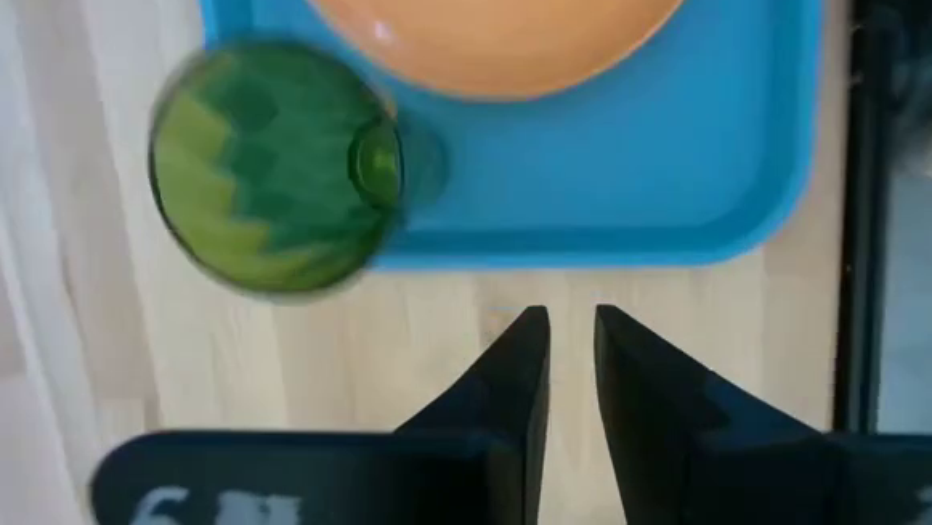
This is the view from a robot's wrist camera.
Operator: Horizontal alignment with the tray at pixel (636, 170) requires moving which way, left or right?
Robot: Right.
Operator: How far forward is the tray at pixel (636, 170), measured from the fingertips along where the gripper points?
Robot: 23.8 cm.
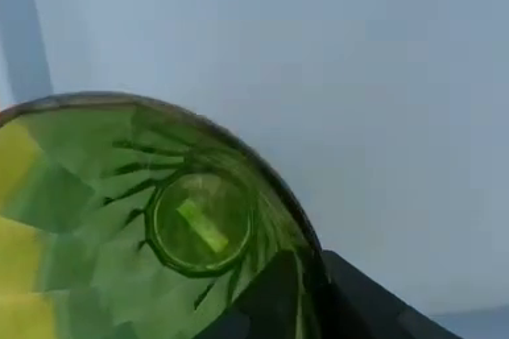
Operator: Horizontal alignment with the tray at pixel (451, 92) requires moving which way, left or right?
Robot: Right.
Operator: How far forward is the tray at pixel (451, 92), measured from the fingertips along where the gripper points?
Robot: 15.3 cm.
